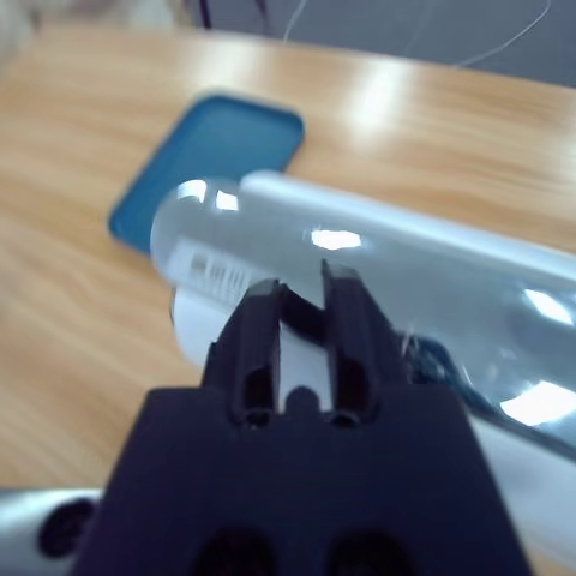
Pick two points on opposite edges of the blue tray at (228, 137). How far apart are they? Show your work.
Physical span ≈ 24.6 cm
Edges: (109, 216), (282, 109)
Apparent span = √((282 - 109)² + (216 - 109)²) = 203 px
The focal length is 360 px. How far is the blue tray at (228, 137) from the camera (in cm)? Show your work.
Distance from the camera = focal length × physical span / apparent span = 360 × 24.6 / 203 = 43.6 cm
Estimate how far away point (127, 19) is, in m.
1.03
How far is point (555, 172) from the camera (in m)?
0.35
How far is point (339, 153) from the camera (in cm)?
40.5
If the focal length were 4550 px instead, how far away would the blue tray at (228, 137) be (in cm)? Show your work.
Distance from the camera = focal length × physical span / apparent span = 4550 × 24.6 / 203 = 551.4 cm
